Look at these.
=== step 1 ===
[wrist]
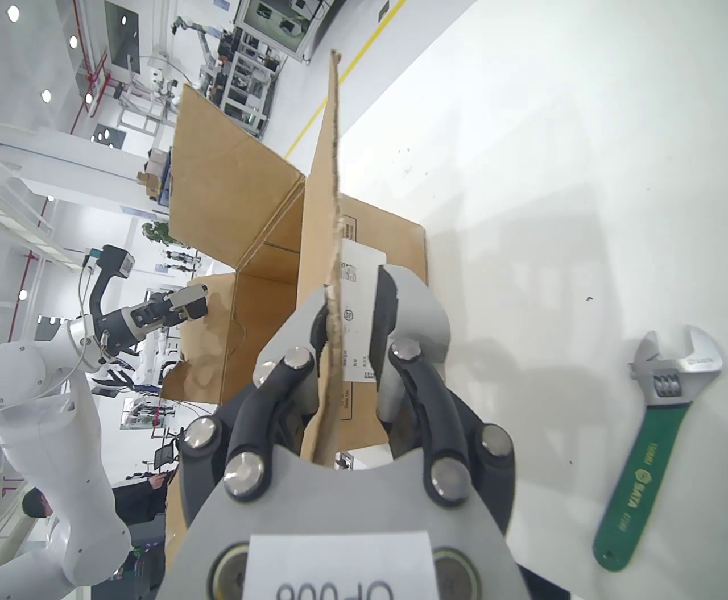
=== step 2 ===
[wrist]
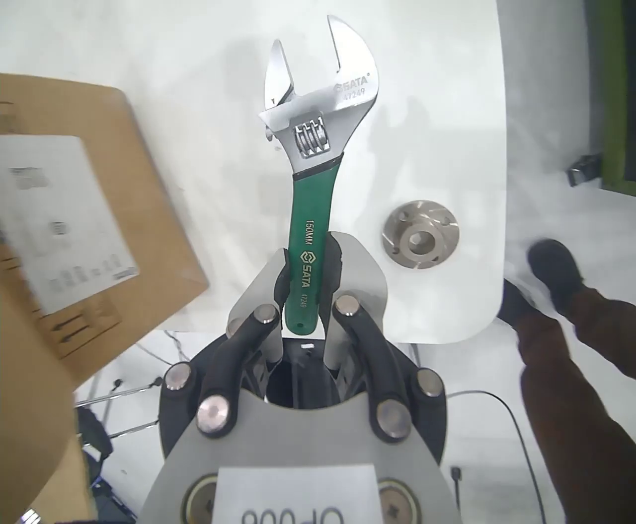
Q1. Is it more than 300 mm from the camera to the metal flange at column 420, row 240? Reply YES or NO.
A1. NO.

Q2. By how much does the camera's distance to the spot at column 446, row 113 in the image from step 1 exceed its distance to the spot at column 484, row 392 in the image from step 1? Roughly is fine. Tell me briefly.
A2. 91 mm more distance.

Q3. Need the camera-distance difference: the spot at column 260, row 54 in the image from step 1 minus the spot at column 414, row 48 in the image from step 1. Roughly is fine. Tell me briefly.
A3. The gap is 2684 mm.

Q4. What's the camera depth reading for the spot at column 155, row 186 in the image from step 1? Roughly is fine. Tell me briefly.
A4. About 4499 mm from the camera.

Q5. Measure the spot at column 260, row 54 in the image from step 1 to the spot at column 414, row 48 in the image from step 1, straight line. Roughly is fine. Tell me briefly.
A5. I'd say 4008 mm.

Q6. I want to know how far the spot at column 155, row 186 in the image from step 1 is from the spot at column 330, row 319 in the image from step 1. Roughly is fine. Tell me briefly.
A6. About 5734 mm.

